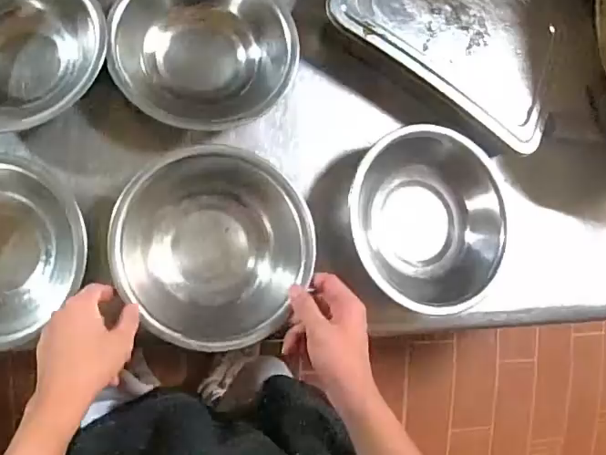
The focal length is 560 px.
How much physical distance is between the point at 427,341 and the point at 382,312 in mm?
868

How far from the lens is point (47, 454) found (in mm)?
377

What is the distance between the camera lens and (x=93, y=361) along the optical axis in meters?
0.41

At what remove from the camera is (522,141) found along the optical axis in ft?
2.06

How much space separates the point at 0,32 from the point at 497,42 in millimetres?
573

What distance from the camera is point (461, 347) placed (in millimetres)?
1499

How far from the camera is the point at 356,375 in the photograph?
1.602 ft

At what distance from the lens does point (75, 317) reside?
44.4cm

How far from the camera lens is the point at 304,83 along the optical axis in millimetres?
638

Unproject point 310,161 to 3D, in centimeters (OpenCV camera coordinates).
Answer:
(1.0, -7.3, 62.5)

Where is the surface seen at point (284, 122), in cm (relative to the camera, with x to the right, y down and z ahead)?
(-1.7, -11.7, 62.7)

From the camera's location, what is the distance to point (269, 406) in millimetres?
584

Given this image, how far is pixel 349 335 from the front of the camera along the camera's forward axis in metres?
0.50

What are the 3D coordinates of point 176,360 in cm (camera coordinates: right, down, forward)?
(-32.1, 34.0, 137.8)
